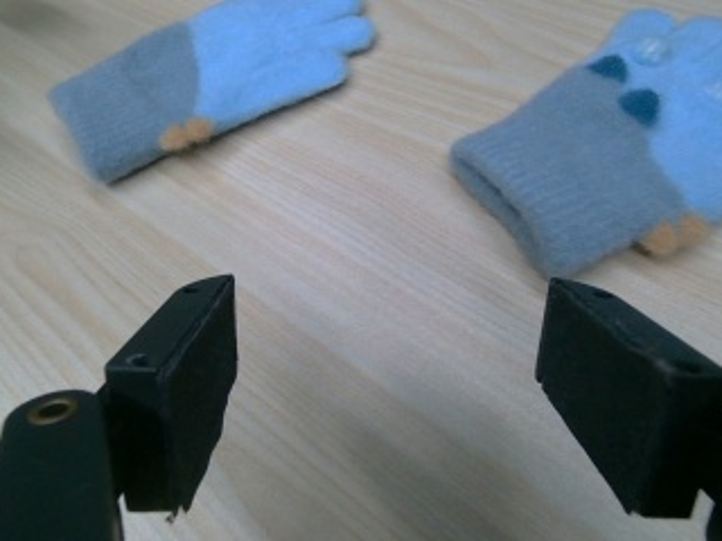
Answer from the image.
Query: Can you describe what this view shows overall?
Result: Two knitted items in light blue and grey, with small tan pom-pom-like bits, lie on a pale wood-grain surface. The black jaws of a gripper reach in from the lower left and lower right, with an empty patch of surface between them.
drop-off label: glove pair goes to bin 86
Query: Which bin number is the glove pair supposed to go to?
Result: Bin 86
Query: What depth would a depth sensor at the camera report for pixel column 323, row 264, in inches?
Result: 6.1 inches
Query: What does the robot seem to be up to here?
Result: It may be getting ready to pick up or sort the gloves, though its open jaws aren't holding anything yet.
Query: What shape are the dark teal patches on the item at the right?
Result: They are small and roughly triangular with rounded corners, a bit like little ears.
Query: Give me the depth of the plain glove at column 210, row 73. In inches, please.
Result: 7.7 inches
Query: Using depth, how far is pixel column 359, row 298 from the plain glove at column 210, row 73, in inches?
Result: 4.6 inches
